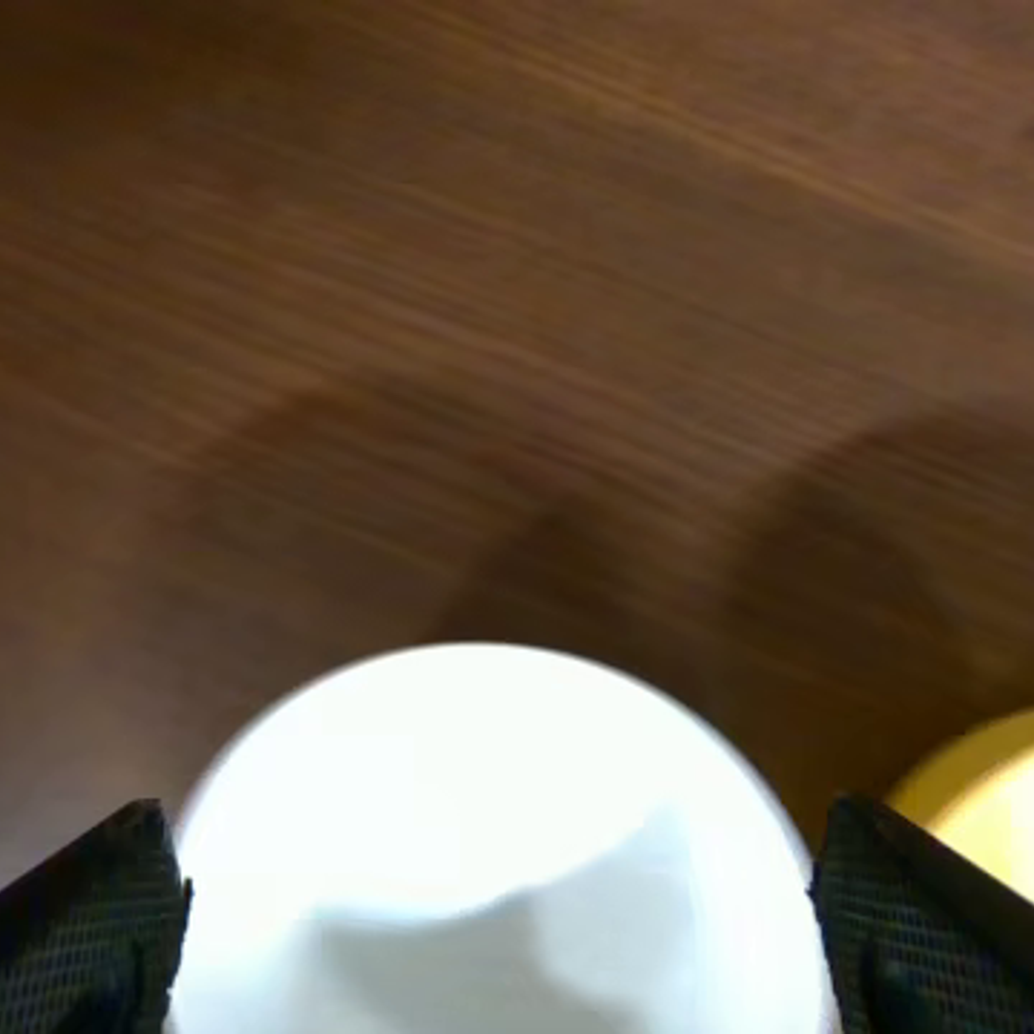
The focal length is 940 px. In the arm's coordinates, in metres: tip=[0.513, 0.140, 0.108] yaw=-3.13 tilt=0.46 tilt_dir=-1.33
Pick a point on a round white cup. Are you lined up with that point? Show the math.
Round white cup: pixel (495, 857)
Spot straight below the gripper: (547, 703)
Error right in the picture ≈ -0.014 m
Error up in the picture ≈ -0.045 m
Picture right, in the arm's axes = (cos(yaw), sin(yaw)) = (cos(-3.13), sin(-3.13)) = (-1.000, -0.012)
Picture up, in the arm's axes = (-sin(yaw), cos(yaw)) = (0.012, -1.000)
Move = error right × picture right + error up × picture up = -0.014 × (-1.000, -0.012) + (-0.045) × (0.012, -1.000) = (0.013, 0.045) m
Goal = tip + move = (0.513, 0.140) + (0.013, 0.045) = (0.526, 0.185) m
Length of the move = √(0.013² + 0.045²) = 0.047 m
Lined up (within 0.02 m)? 0.047 ≥ 0.02, so no
